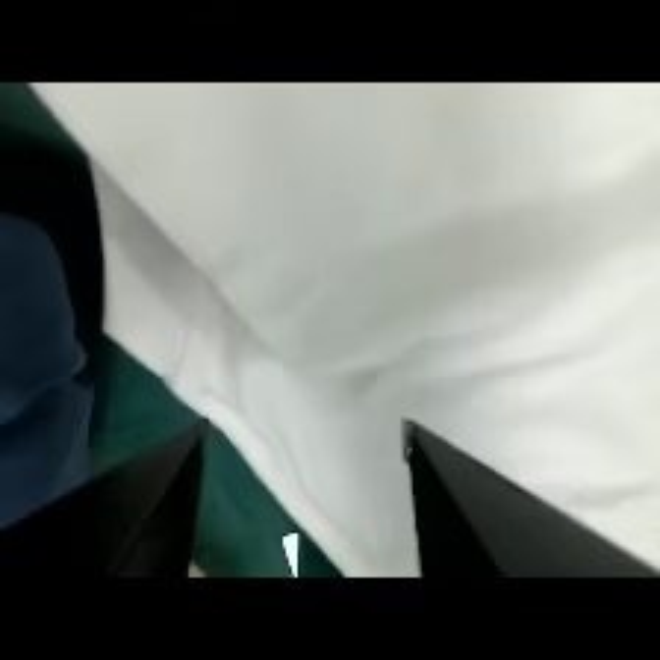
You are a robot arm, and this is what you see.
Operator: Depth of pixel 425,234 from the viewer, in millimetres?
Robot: 215 millimetres
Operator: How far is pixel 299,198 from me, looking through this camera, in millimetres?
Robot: 210 millimetres
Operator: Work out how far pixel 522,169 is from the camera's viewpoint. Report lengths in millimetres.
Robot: 204 millimetres
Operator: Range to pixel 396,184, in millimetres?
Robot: 207 millimetres
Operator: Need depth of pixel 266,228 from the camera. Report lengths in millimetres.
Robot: 216 millimetres
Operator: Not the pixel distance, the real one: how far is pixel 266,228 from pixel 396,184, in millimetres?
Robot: 41 millimetres
